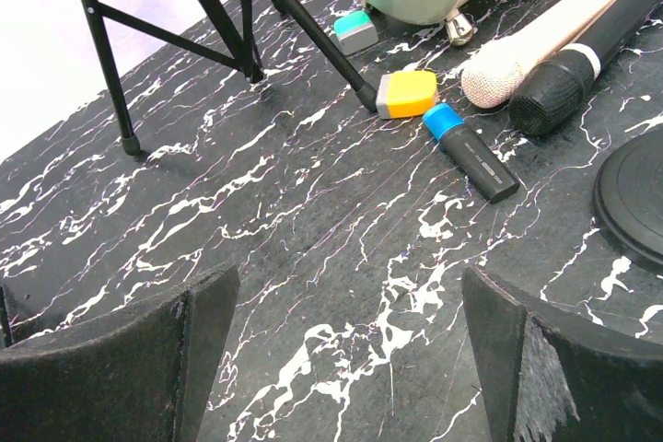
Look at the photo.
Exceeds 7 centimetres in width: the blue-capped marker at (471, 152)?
No.
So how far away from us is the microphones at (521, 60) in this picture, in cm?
The depth is 31.2 centimetres.
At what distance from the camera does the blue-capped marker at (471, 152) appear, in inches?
That's 12.0 inches.
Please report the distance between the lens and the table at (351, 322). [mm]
Close to 271 millimetres.
